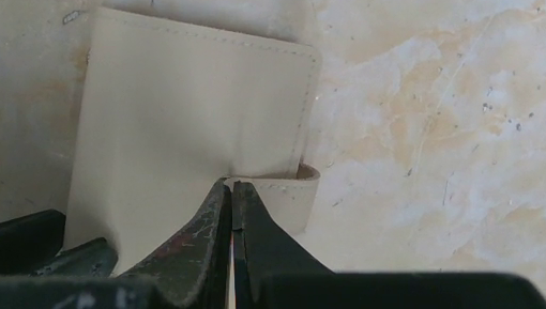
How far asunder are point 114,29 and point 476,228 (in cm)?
17.8

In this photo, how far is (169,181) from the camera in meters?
0.155

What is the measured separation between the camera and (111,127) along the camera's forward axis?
146 millimetres

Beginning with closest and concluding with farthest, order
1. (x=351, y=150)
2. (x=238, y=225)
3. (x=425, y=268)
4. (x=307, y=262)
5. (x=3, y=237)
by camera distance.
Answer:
(x=307, y=262) → (x=238, y=225) → (x=3, y=237) → (x=351, y=150) → (x=425, y=268)

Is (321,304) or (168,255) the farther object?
(168,255)

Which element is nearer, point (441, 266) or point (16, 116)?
point (16, 116)

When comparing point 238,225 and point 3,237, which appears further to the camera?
point 3,237

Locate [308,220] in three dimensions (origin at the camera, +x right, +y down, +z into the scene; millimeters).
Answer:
(14, 27, 192)

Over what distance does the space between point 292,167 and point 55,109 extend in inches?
3.34

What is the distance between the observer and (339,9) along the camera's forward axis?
0.549ft

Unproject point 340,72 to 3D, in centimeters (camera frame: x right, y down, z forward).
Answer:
(2.5, -3.1, 17.5)

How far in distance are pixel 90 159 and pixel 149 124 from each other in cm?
2.3

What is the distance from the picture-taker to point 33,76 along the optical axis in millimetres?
145

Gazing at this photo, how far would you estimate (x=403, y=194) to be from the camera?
0.201 metres

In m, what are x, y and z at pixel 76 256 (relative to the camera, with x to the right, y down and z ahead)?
(-0.061, 0.032, 0.143)

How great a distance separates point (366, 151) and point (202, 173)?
0.228 feet

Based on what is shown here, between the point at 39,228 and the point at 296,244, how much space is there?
0.325 ft

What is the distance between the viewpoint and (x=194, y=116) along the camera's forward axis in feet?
0.495

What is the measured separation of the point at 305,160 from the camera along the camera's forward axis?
0.600ft

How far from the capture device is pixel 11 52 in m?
0.141

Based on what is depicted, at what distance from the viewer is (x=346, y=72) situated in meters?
0.176

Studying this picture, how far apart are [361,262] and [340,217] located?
1.00 inches

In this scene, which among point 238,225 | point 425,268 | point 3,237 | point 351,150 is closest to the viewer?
point 238,225
